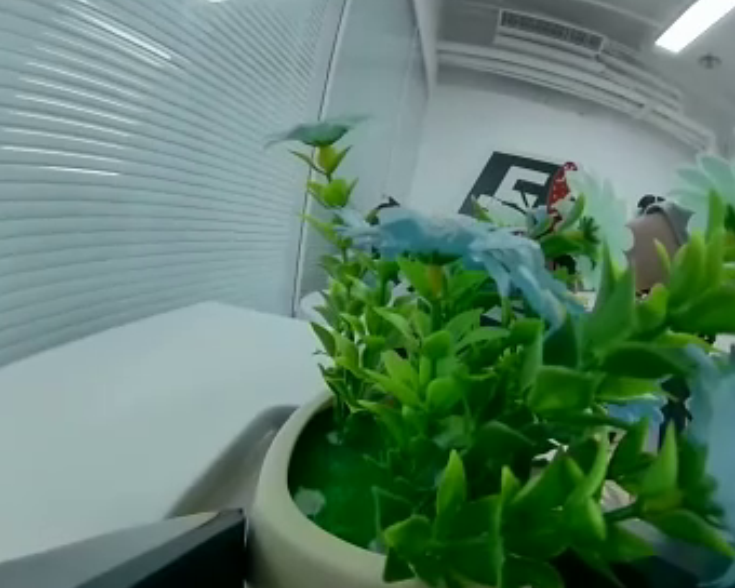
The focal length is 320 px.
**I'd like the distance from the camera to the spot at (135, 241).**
The spot at (135, 241) sits about 0.519m away.

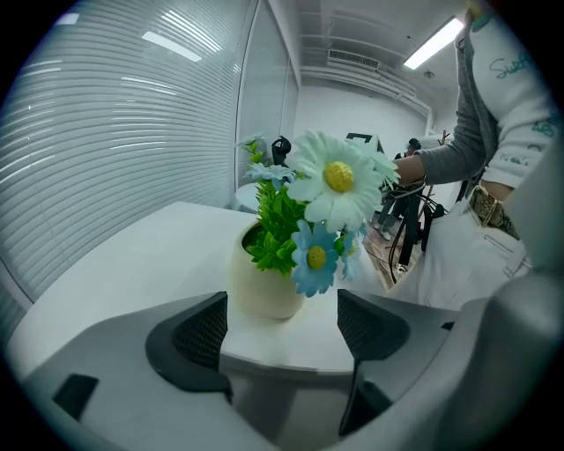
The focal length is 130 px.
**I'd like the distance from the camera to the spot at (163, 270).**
The spot at (163, 270) sits about 0.167m away.

